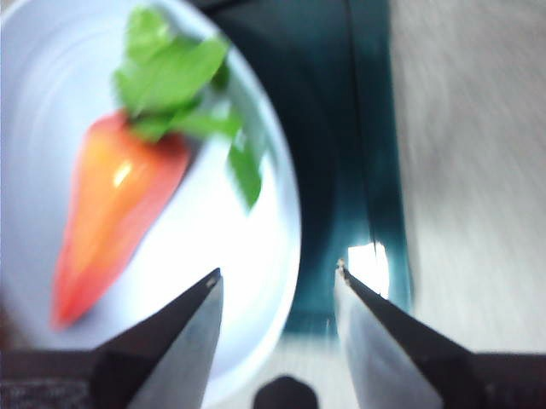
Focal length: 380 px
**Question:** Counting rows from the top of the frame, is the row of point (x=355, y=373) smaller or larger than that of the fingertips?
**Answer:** larger

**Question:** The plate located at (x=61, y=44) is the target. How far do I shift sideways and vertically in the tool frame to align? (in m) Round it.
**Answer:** left by 0.10 m, then up by 0.08 m

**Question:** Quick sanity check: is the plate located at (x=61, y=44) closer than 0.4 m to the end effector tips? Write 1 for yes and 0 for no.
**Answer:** 1

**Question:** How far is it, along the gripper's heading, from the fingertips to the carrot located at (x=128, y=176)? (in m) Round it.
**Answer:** about 0.04 m

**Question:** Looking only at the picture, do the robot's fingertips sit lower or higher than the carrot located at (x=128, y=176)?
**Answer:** lower

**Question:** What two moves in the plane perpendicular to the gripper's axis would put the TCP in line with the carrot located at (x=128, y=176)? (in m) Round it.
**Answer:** left by 0.06 m, then up by 0.03 m

